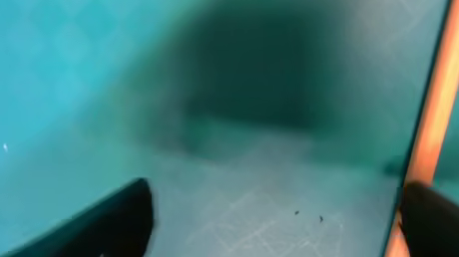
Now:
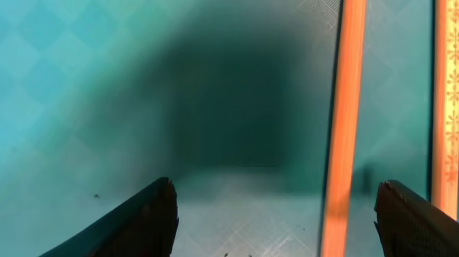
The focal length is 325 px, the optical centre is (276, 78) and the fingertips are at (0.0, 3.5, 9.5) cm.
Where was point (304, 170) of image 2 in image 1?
[375, 142]
